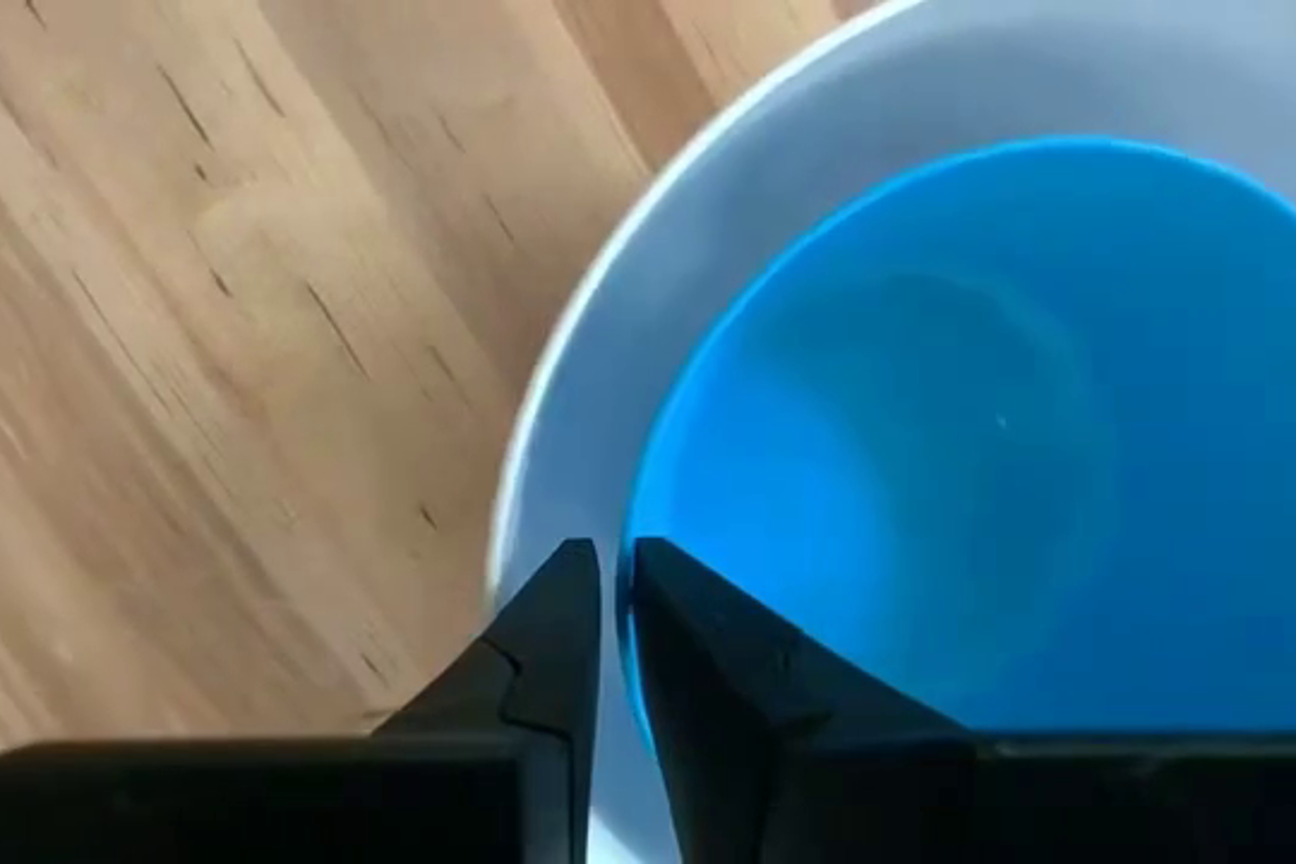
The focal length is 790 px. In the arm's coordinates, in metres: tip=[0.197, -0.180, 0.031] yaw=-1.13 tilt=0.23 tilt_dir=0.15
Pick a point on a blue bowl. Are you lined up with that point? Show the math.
Blue bowl: pixel (920, 433)
Going straight down, the gripper lands at: (581, 496)
Gap right in the picture ≈ 0.063 m
Gap up in the picture ≈ 0.014 m
Picture right, in the arm's axes = (cos(yaw), sin(yaw)) = (cos(-1.13), sin(-1.13)) = (0.427, -0.904)
Picture up, in the arm's axes = (-sin(yaw), cos(yaw)) = (0.904, 0.427)
Move = gap right · picture right + gap up · picture up = 0.063 · (0.427, -0.904) + 0.014 · (0.904, 0.427) = (0.040, -0.051) m
New position = tip + move = (0.197, -0.180) + (0.040, -0.051) = (0.237, -0.231) m
Distance to move = √(0.040² + (-0.051)²) = 0.065 m
Lined up (within 0.02 m)? 0.065 ≥ 0.02, so no
